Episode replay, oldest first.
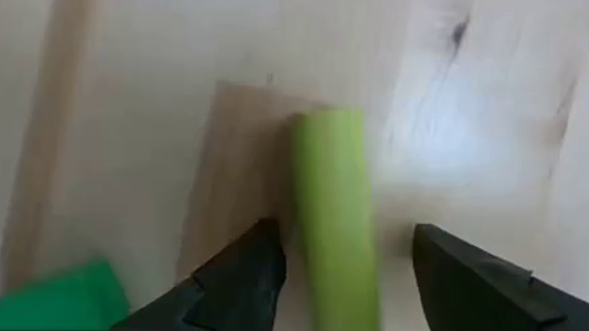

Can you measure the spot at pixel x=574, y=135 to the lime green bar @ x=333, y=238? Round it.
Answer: Estimated: 7 cm.
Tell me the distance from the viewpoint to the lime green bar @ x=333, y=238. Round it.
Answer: The lime green bar @ x=333, y=238 sits about 9 cm away.
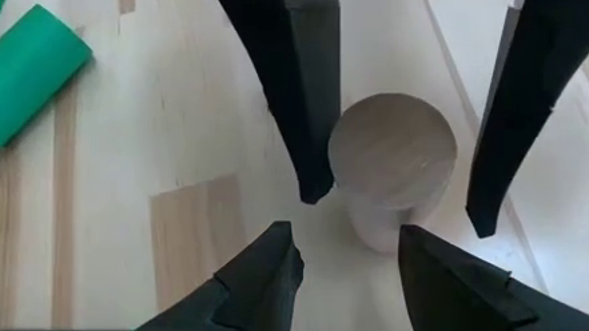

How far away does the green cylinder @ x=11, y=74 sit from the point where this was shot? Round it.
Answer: It's about 18 cm away.
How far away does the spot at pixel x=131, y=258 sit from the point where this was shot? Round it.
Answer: 17 cm from the camera.
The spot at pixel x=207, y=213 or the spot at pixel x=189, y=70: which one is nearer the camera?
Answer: Should be the spot at pixel x=207, y=213.
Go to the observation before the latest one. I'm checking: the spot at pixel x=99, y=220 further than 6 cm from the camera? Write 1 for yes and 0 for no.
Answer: 1
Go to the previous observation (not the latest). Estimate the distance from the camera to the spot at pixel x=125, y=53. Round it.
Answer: Estimated at 10 cm.
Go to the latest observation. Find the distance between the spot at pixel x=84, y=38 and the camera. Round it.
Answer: Close to 22 cm.
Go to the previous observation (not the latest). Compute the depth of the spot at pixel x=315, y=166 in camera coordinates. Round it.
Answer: About 9 cm from the camera.
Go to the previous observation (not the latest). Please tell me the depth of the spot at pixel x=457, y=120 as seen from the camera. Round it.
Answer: I'd estimate 11 cm.
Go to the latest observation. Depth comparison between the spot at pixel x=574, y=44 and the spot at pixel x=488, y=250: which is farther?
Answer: I'd go with the spot at pixel x=488, y=250.
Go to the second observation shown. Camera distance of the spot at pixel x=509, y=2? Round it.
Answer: Somewhere near 18 cm.
